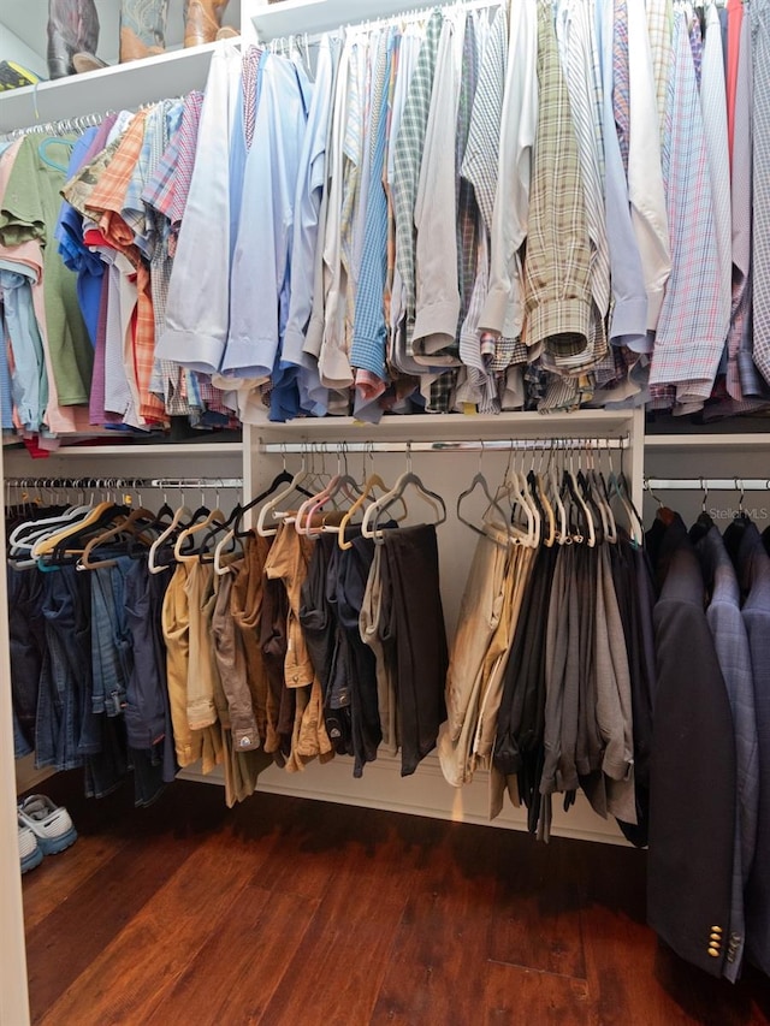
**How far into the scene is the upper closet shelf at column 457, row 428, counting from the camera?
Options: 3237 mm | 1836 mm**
1836 mm

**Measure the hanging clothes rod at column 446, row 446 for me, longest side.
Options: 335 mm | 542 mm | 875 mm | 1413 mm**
875 mm

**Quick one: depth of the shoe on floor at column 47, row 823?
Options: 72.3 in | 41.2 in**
72.3 in

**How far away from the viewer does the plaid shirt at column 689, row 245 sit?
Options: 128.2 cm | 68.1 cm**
128.2 cm

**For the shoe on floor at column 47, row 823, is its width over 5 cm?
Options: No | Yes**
Yes

